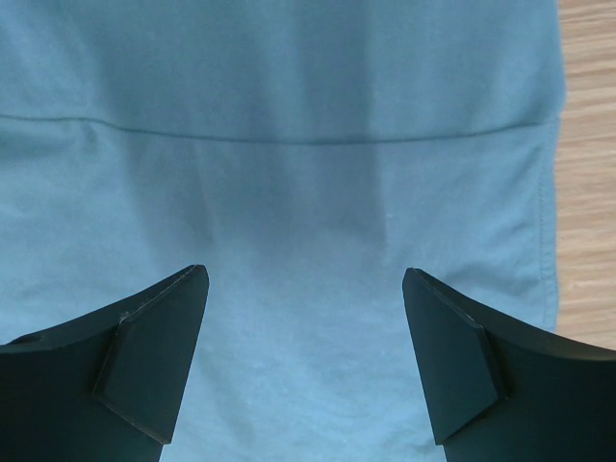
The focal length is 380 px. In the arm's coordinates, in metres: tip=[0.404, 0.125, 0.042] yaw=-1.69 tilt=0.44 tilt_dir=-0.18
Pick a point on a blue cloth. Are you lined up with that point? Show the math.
Blue cloth: pixel (315, 148)
Where the gripper would land: (301, 247)
Error right in the image ≈ 0.006 m
Error up in the image ≈ 0.046 m
Image right, in the arm's axes = (cos(yaw), sin(yaw)) = (cos(-1.69), sin(-1.69)) = (-0.119, -0.993)
Image up, in the arm's axes = (-sin(yaw), cos(yaw)) = (0.993, -0.119)
Move = error right * image right + error up * image up = 0.006 * (-0.119, -0.993) + 0.046 * (0.993, -0.119) = (0.045, -0.011) m
Goal = tip + move = (0.404, 0.125) + (0.045, -0.011) = (0.449, 0.114) m
Distance to move = sqrt(0.045^2 + (-0.011)^2) = 0.046 m
Lined up (within 0.02 m)? 0.046 >= 0.02, so no
